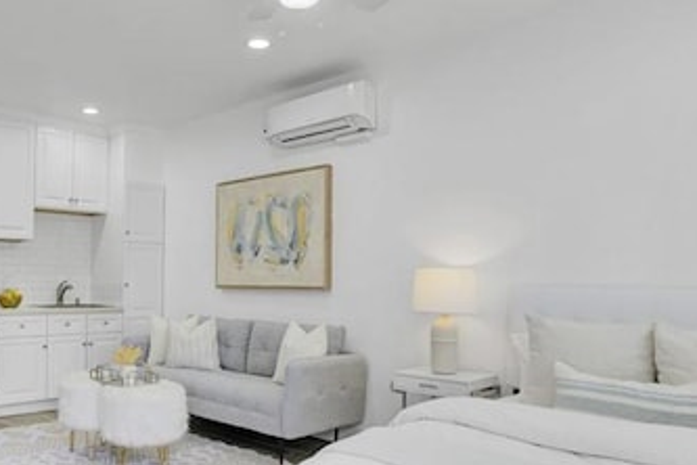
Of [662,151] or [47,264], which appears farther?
[47,264]

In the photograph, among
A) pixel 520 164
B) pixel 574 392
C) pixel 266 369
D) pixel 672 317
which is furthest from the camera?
pixel 266 369

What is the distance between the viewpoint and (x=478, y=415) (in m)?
2.35

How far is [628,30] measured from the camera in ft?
11.6

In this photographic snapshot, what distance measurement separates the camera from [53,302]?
5.58m

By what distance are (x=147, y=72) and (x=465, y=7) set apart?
6.90ft

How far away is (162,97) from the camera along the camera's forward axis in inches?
194

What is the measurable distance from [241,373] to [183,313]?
4.24 ft

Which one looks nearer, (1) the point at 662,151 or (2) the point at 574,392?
(2) the point at 574,392

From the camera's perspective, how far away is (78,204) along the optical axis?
5.54 metres

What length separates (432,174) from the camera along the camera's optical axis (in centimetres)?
416

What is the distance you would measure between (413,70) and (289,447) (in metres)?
2.63

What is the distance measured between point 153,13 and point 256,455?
2.76 m

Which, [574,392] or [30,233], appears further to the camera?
[30,233]

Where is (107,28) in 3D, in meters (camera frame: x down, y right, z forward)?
(-1.18, -1.39, 3.57)

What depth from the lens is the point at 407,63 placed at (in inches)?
170

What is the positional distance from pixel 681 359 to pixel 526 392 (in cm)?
63

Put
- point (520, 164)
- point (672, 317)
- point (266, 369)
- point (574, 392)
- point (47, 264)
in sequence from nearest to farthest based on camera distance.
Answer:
point (574, 392), point (672, 317), point (520, 164), point (266, 369), point (47, 264)

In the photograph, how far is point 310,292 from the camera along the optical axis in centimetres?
470

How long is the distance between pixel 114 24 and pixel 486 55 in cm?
215

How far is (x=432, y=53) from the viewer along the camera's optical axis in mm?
4209

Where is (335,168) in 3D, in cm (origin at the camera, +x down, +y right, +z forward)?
(-44, -12, 463)

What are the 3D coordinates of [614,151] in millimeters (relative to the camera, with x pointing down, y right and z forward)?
(-379, 1269, 3518)
